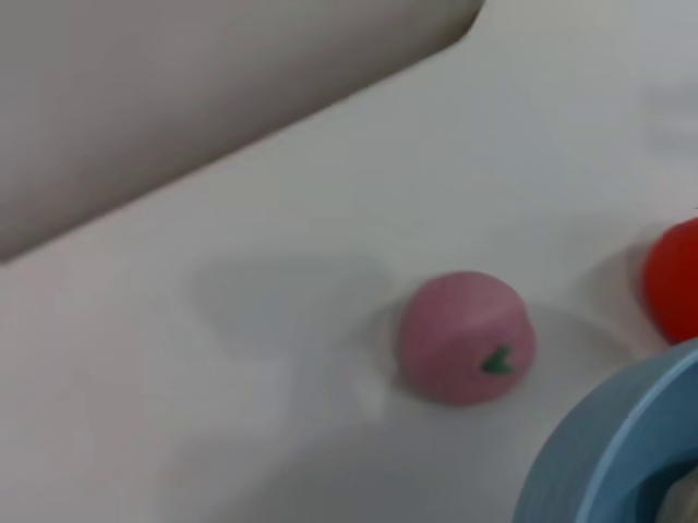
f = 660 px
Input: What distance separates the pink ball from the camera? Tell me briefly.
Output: Looks like 11.8 inches.
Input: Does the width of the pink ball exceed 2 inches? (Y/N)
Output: Y
